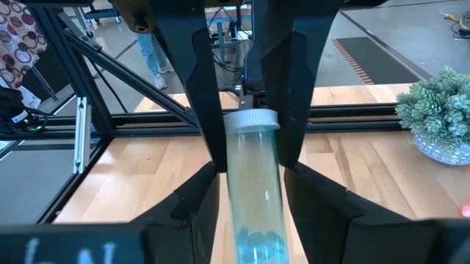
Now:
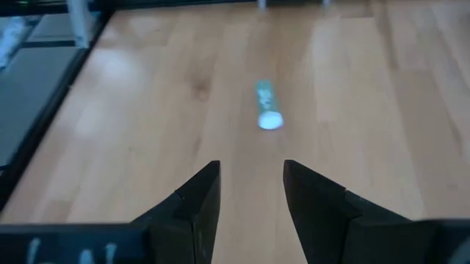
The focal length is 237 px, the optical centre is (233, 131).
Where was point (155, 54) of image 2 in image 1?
[145, 181]
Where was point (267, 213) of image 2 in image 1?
out of view
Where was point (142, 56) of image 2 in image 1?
[133, 183]
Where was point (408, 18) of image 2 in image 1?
[359, 154]
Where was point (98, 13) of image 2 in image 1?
[98, 140]
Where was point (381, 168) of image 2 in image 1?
out of view
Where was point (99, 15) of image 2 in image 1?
[99, 141]
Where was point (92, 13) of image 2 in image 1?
[92, 140]
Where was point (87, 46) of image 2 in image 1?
[82, 171]
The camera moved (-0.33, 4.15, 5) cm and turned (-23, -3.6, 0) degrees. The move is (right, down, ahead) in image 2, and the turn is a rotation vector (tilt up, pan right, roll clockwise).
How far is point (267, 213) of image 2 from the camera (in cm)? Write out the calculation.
In image 1: out of view, so can't triangulate
Estimated depth ≈ 24.0 cm
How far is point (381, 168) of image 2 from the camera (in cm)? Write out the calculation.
In image 1: out of view, so can't triangulate
Estimated depth ≈ 24.6 cm
